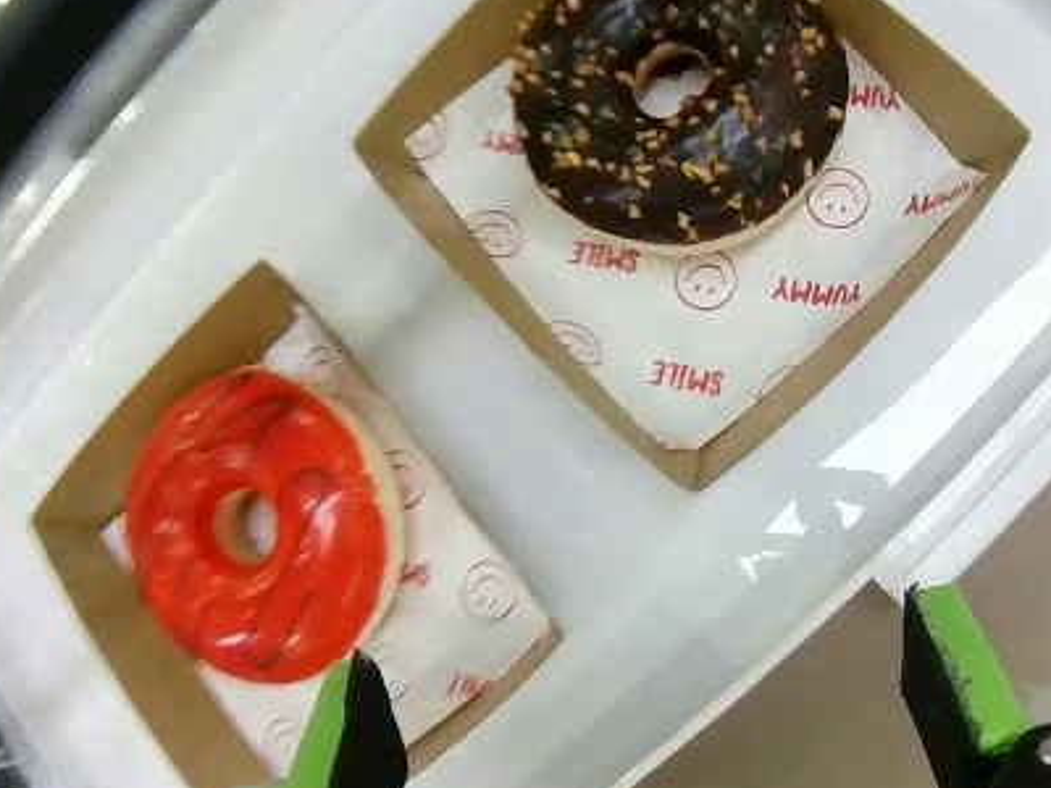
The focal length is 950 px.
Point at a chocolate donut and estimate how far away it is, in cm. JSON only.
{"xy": [700, 177], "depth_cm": 23.5}
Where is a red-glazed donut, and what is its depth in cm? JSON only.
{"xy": [279, 618], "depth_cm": 25.5}
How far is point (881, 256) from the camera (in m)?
0.256
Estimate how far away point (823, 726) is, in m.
0.250
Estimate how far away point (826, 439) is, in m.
0.252
